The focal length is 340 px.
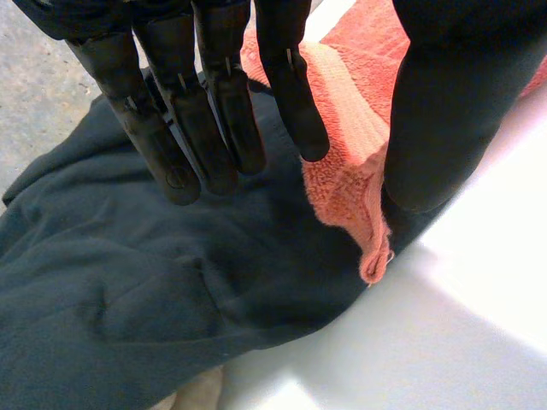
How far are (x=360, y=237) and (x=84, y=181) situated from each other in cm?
18.1

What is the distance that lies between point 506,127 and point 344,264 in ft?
0.394

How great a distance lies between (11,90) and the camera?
0.435m

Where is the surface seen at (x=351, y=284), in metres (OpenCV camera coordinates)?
(0.038, 0.037, 0.164)

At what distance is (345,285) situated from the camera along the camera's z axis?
16.4 cm

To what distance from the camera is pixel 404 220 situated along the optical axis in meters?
0.170

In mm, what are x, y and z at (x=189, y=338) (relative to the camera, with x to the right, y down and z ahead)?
(-35, 55, 139)

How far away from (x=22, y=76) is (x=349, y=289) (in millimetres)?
505

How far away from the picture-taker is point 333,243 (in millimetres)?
172

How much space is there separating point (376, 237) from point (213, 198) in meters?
0.098

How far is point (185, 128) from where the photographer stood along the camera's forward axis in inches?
4.85

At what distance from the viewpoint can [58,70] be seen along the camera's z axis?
0.452 meters

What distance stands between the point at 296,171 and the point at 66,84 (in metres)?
0.425

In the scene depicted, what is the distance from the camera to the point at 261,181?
0.659ft

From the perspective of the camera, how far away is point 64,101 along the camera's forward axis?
0.464m

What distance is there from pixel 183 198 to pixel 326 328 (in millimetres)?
99

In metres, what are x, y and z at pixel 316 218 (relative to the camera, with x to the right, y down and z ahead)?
(0.023, 0.006, 0.181)

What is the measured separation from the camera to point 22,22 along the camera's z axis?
42.4cm
